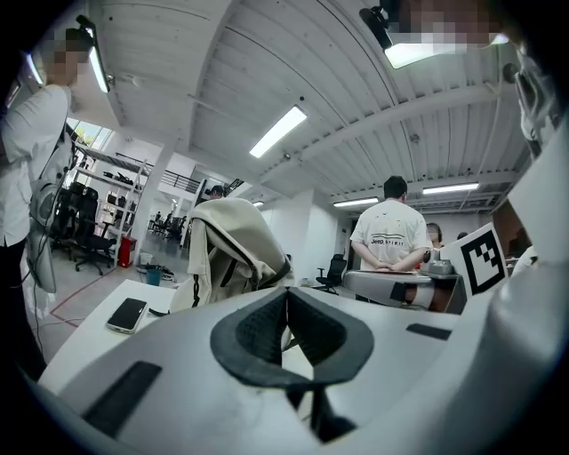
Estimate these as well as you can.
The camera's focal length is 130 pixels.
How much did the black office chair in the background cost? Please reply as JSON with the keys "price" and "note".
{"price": null, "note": "The photo doesn't show what the chair cost, so I can't tell."}
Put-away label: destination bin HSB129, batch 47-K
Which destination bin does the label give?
HSB129
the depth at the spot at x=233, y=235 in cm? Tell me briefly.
It's roughly 25 cm from the lens.
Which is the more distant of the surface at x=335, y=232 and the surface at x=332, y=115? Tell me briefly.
That would be the surface at x=335, y=232.
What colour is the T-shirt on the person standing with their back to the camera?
White
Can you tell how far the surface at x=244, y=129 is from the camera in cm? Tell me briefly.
About 202 cm.
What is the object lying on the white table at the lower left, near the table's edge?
A smartphone
